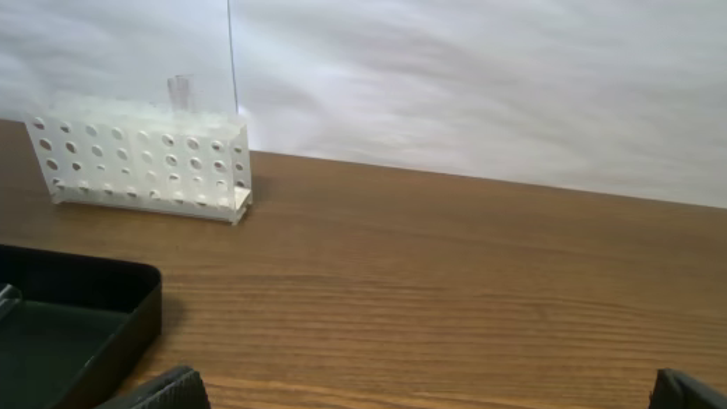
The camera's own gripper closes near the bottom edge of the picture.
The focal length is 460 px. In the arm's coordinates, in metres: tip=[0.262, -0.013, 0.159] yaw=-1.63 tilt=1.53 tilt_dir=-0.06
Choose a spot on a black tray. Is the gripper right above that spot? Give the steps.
Black tray: pixel (67, 341)
Spot straight below the gripper: below the picture
Error right in the picture: about -0.225 m
Error up in the picture: about 0.157 m
Picture right, in the arm's axes = (cos(yaw), sin(yaw)) = (cos(-1.63), sin(-1.63)) = (-0.059, -0.998)
Picture up, in the arm's axes = (-sin(yaw), cos(yaw)) = (0.998, -0.059)
Move = error right * picture right + error up * picture up = -0.225 * (-0.059, -0.998) + 0.157 * (0.998, -0.059) = (0.170, 0.215) m
Target = tip + move = (0.262, -0.013) + (0.170, 0.215) = (0.432, 0.202) m
Length of the move = sqrt(0.170^2 + 0.215^2) = 0.274 m
Lined up (within 0.02 m)? 0.274 >= 0.02, so no
